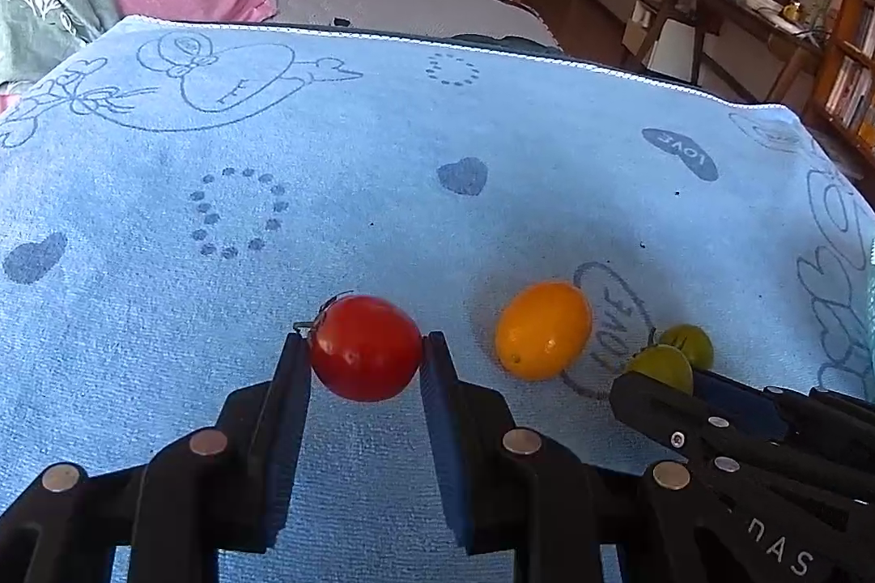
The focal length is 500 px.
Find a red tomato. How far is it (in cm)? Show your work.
Position in the image: (367, 349)
Edges: (310, 348), (421, 348)
Span in pixels = 421 - 310 = 111 px
Physical span: about 2.7 cm
Distance from the camera = focal length * physical span / span in pixels = 500 * 2.7 / 111 = 12.2 cm
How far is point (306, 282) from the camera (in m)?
0.214
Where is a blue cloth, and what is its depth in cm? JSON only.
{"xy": [120, 257], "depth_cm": 21.1}
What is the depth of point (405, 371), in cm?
11.5
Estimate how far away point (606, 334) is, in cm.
20.9
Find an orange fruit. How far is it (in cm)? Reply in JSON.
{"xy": [542, 330], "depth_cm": 17.5}
